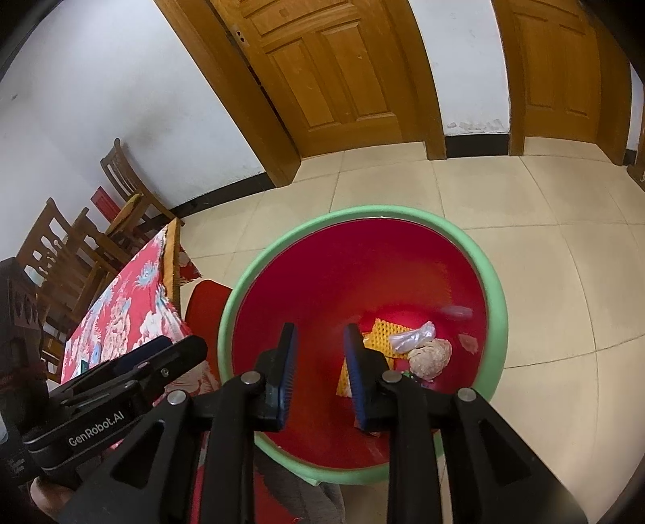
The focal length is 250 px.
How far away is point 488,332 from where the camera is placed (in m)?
0.12

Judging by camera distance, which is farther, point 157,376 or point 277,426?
point 157,376

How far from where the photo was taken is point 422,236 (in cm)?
21.4

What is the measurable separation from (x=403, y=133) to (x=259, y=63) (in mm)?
908

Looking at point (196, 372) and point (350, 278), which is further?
point (350, 278)

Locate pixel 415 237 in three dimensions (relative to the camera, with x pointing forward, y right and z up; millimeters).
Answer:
(226, 91, 28)

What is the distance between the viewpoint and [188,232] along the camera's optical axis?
5.377 ft

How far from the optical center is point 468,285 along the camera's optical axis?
17.9cm

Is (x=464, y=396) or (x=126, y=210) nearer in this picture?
(x=464, y=396)

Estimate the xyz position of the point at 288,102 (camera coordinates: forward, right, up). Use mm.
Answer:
(1201, -183, 949)

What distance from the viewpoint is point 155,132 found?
3.804ft

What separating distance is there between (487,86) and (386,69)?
0.50 metres

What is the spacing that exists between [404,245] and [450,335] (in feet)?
0.56

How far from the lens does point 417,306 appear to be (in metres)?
0.34

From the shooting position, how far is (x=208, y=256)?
1.33 m

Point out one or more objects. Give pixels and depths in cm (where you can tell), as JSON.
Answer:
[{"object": "red floral cloth", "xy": [121, 319], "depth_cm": 30.1}, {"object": "red stool", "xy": [203, 301], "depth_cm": 36.4}, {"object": "crumpled tissue", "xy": [430, 356], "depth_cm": 31.5}, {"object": "clear plastic wrapper", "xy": [411, 336]}]

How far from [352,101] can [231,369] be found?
1367 millimetres

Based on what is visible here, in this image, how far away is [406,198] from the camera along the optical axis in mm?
982
